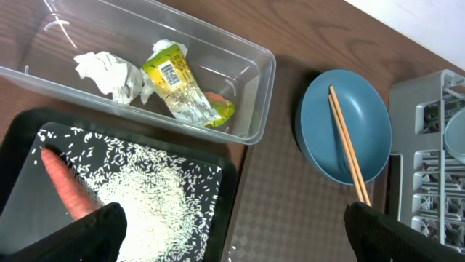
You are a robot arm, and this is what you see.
- Which direction and how far sideways to align the fingertips with the black tray at (x=33, y=118) in centimetres?
- The off-center distance of the black tray at (x=33, y=118) from the gripper centerline is 25.2 centimeters to the left.
- Measured only along the gripper's pointing direction, how far away from the fingertips is the carrot at (x=80, y=204) in centimetres?
- To be level with the carrot at (x=80, y=204), the gripper must still advance 14.0 centimeters.
- From the wrist camera view, how far is the blue plate at (x=360, y=101) from the fingertips in centimetres?
- Distance from the claw tips to the blue plate at (x=360, y=101) is estimated at 44.8 centimeters.
- What forward advance puts the fingertips level with the black tray at (x=33, y=118) in centimetres?
- The gripper's remaining advance to be level with the black tray at (x=33, y=118) is 19.8 centimeters.
- Should the TCP slide left or right to align with the carrot at (x=80, y=204)?
- The side of the gripper that the carrot at (x=80, y=204) is on is the left.
